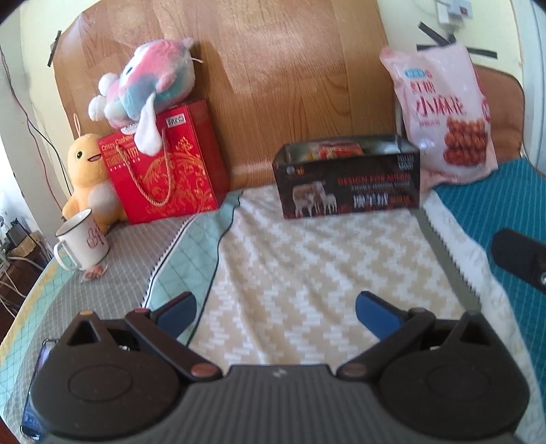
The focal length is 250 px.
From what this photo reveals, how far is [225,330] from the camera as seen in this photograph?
22.6 cm

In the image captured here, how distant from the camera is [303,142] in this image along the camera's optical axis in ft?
1.38

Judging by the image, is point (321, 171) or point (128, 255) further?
point (128, 255)

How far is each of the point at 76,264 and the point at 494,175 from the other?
2.586 feet

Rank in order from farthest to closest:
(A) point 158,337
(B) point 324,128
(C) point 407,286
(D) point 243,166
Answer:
(D) point 243,166 > (B) point 324,128 > (C) point 407,286 > (A) point 158,337

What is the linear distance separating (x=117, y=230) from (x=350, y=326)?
1.569 feet

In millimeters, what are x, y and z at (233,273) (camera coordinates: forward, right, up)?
(280, -52, -45)

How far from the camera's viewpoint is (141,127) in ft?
1.05

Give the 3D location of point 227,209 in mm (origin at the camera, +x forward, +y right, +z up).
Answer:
(429, -89, 42)

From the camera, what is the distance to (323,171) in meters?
0.32

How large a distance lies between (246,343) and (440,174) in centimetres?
37.7

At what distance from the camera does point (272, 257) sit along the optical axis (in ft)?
0.98

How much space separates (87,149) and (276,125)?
0.39 metres

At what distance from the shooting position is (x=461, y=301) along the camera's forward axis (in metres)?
0.19

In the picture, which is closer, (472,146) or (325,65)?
(472,146)

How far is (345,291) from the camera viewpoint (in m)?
0.24

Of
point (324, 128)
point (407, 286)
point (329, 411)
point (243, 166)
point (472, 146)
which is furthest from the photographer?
point (243, 166)

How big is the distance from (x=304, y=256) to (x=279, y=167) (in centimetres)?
12.3

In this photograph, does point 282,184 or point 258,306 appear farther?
point 282,184

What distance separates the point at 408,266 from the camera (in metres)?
0.24

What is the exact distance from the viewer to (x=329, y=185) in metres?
0.33

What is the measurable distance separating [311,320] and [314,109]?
0.39 metres

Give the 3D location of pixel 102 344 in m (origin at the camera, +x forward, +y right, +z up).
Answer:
(0.059, -0.055, -0.034)
